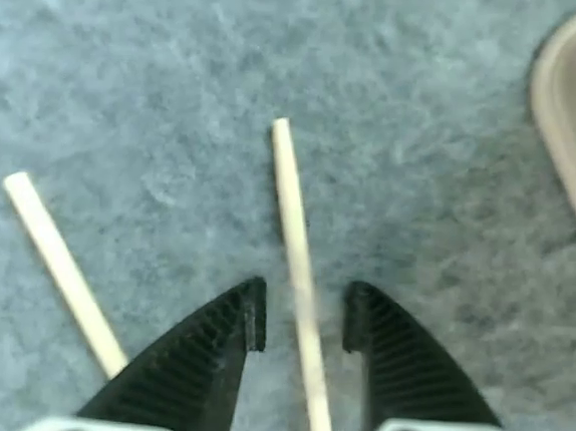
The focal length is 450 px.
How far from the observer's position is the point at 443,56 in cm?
11.1

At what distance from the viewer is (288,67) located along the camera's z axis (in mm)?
111

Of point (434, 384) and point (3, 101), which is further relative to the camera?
point (3, 101)

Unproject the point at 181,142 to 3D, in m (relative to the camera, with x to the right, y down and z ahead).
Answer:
(-0.027, -0.018, 0.113)

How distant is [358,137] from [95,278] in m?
0.076

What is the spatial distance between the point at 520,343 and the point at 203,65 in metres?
0.111

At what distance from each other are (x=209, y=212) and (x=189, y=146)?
1.7cm

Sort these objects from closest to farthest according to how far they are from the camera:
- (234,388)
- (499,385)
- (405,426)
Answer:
(405,426) < (234,388) < (499,385)

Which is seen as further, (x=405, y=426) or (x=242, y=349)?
(x=242, y=349)

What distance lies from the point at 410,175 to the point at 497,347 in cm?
5.3

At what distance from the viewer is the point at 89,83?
110 millimetres

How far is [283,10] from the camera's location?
0.108 metres

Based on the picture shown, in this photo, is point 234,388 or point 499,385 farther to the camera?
point 499,385

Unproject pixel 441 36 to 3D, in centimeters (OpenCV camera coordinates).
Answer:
(3.8, -4.4, 11.0)

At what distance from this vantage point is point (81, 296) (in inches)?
4.57

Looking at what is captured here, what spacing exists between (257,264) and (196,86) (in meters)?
0.047

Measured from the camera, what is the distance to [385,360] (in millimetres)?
93

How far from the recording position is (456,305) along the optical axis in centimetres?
12.1

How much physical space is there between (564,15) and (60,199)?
5.24 inches

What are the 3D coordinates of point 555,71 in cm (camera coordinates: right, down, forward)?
(6.4, -3.4, 10.7)

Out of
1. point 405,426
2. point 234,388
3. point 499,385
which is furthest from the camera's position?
point 499,385

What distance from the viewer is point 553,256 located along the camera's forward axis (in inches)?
4.71

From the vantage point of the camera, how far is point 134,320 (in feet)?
0.395
